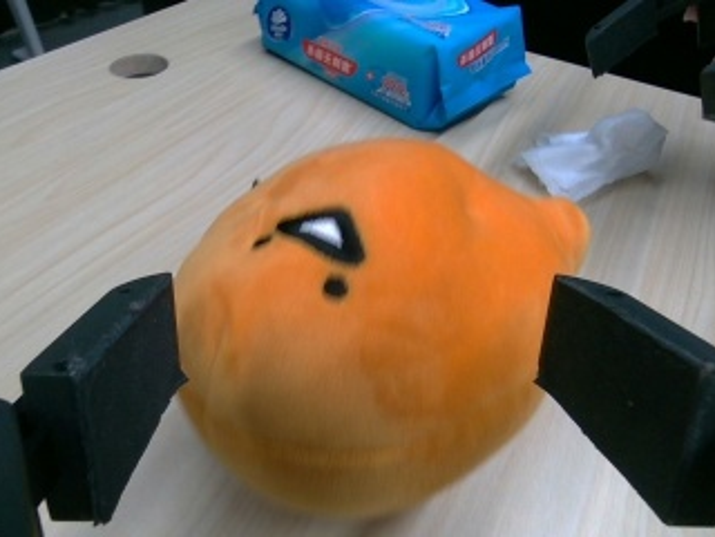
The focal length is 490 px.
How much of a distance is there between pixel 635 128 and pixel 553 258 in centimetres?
20.9

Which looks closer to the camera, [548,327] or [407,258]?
[548,327]

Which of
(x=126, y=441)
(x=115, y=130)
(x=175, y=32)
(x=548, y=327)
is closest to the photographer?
(x=126, y=441)

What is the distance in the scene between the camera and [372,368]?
0.369 ft

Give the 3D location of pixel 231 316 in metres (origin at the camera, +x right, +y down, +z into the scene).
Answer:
(-0.031, 0.012, 0.115)

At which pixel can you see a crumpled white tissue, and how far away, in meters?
(590, 153), 0.321 meters

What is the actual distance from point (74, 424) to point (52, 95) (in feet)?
1.27

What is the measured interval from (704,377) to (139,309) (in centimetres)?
8.4

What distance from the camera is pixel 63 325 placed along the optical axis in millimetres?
216

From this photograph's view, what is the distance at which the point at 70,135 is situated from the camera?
0.32 metres

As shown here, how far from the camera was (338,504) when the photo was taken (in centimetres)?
12.3

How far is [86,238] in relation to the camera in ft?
0.84

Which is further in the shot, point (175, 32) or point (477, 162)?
point (175, 32)

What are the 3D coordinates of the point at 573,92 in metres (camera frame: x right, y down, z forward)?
(0.180, -0.148, 0.422)

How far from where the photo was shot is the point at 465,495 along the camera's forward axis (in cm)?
18.4

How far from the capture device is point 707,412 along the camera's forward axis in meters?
0.07

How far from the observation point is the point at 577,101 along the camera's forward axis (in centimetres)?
41.0

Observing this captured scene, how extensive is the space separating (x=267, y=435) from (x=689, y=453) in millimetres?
81
